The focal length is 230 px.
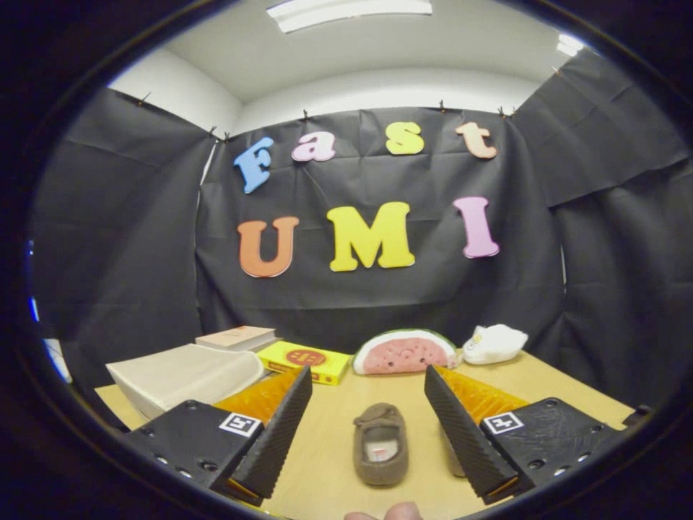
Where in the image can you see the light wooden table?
(556, 383)

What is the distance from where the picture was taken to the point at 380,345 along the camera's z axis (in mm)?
607

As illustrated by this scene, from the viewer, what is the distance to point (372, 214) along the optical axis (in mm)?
978

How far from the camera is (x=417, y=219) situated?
3.078 feet

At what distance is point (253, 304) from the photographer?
3.409 feet

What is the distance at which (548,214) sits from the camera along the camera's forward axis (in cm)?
73.9

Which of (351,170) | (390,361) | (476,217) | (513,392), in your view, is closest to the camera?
(513,392)

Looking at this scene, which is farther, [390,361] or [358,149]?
[358,149]

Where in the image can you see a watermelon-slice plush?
(405, 352)

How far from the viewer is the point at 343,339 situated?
0.93 m

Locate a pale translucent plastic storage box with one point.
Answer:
(185, 375)

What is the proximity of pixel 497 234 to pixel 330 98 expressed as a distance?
1.40 m

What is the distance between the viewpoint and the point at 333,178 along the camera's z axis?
1032 millimetres

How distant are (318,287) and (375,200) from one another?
49.5 centimetres

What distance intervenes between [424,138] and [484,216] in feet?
1.79

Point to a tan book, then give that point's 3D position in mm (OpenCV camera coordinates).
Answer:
(237,336), at (-392, 303, 713)

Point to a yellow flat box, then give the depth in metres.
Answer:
(304, 360), 0.613 metres

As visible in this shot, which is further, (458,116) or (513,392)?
(458,116)

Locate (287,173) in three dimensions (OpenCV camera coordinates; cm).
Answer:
(-31.5, -50.7, 110.0)

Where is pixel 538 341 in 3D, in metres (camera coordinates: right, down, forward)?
(0.832, 0.422, 0.698)

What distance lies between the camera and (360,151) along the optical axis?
102.3 cm

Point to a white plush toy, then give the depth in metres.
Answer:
[493,342], 0.515 metres

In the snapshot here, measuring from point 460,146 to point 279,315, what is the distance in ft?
4.17
